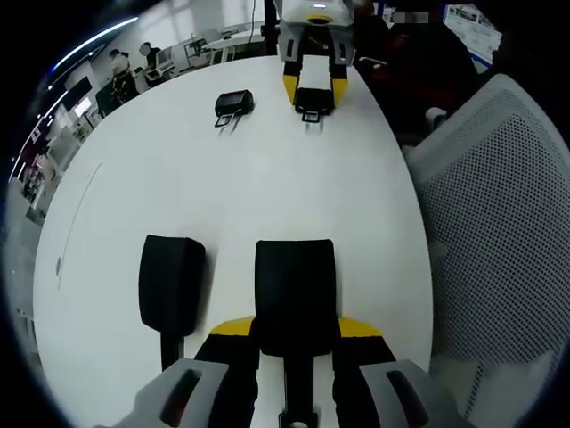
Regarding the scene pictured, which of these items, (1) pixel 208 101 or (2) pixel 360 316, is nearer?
(2) pixel 360 316

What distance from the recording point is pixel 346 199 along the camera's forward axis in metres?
0.170

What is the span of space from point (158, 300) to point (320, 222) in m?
0.147

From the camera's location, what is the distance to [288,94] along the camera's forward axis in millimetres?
218

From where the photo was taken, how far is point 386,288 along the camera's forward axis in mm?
136

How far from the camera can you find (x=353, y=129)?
214mm

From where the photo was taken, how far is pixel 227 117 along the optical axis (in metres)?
0.221

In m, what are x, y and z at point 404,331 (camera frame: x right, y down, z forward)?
(0.093, 0.089, 0.119)

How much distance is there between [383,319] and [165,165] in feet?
0.963

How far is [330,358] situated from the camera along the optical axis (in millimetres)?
115

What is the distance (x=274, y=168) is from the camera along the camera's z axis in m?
0.185

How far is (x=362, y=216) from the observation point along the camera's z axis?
16.2cm

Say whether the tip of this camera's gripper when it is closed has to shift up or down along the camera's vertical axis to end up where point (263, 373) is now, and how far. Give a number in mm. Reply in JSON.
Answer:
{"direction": "down", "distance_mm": 54}

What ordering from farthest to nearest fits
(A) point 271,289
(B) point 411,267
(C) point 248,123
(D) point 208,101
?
(D) point 208,101
(C) point 248,123
(B) point 411,267
(A) point 271,289

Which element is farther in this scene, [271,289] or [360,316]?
[360,316]

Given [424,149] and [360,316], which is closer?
[360,316]

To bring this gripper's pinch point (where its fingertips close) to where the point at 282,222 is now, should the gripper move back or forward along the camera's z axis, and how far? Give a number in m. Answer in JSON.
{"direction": "forward", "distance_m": 0.045}

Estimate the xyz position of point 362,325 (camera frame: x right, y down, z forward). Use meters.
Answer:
(0.037, 0.054, 0.086)

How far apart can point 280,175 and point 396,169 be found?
132 millimetres

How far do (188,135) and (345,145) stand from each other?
21.6cm

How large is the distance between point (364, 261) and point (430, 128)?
591 millimetres

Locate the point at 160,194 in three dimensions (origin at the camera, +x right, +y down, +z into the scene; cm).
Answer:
(-15.3, -3.5, 17.7)

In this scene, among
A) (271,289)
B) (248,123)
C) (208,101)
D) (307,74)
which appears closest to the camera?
(271,289)

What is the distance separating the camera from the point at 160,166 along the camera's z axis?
19.6 centimetres

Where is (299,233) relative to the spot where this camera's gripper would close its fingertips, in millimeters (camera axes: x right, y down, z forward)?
(2, -52, 41)

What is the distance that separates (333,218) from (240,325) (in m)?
0.113

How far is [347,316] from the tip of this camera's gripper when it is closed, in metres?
0.042
